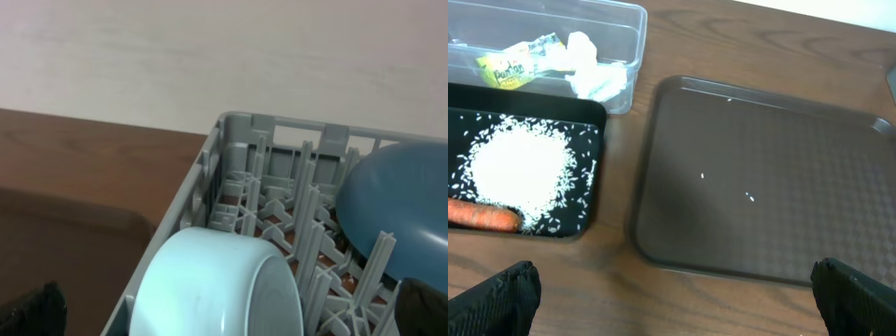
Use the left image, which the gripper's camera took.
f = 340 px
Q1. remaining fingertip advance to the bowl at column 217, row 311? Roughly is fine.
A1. about 0.04 m

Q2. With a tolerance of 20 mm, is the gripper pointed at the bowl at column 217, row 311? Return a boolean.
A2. false

